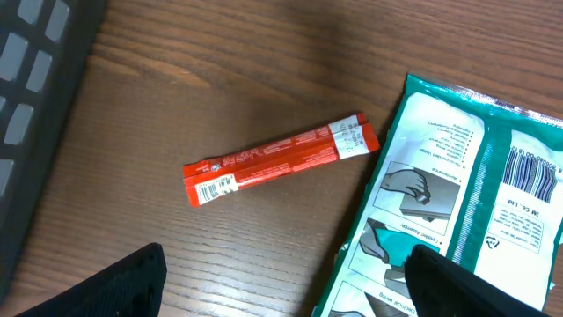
Q1. Which half of the photo, left or right, would you crop off to get rid of the barcode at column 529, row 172?
A1. Right

Q2. Asked to hand over the right-hand one of the two as seen in the picture, which would you give, the barcode or the red stick packet at column 220, row 175?
A2. The barcode

Q3. If the camera were rotated 180 degrees about its viewing axis, would the red stick packet at column 220, row 175 appear to the right of the gripper?
A3. Yes

